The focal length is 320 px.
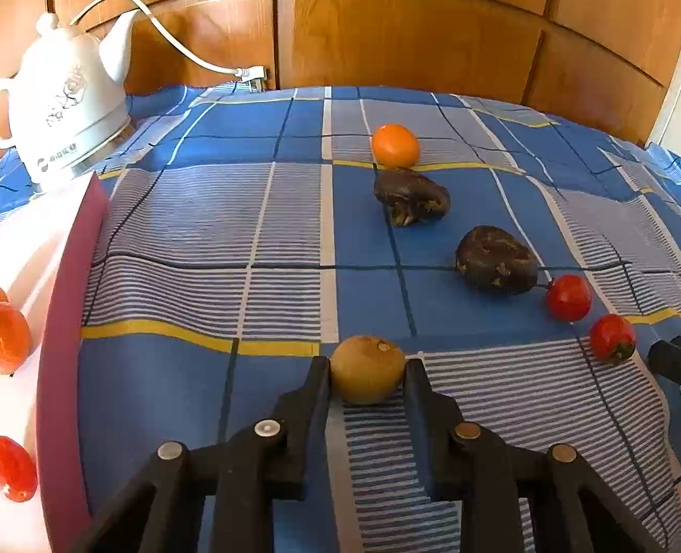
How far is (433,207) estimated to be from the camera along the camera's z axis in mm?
172

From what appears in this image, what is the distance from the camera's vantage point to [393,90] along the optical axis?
363 mm

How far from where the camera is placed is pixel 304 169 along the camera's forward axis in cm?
22.8

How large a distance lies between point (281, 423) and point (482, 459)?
0.052m

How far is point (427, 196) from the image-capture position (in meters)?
0.170

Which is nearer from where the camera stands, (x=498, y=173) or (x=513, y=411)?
(x=513, y=411)

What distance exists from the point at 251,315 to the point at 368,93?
326mm

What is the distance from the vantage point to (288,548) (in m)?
0.076

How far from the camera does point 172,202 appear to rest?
0.197 metres

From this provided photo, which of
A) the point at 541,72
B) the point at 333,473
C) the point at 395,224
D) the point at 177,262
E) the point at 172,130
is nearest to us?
the point at 333,473

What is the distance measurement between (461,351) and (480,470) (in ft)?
0.259

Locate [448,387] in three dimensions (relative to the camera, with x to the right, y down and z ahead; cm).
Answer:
(4.4, 4.6, 12.2)

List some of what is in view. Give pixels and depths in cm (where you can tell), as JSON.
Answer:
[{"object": "brown fruit", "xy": [368, 369], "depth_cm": 10.5}, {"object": "cloth", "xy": [198, 232], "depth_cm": 17.8}, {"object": "tomato", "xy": [13, 469]}]

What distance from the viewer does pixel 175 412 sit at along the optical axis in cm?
10.4

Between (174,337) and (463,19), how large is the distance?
0.492 meters

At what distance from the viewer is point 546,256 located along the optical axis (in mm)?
179

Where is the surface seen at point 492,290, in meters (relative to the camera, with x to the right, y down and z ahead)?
(0.080, 0.007, 0.158)

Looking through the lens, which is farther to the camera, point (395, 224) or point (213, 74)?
point (213, 74)
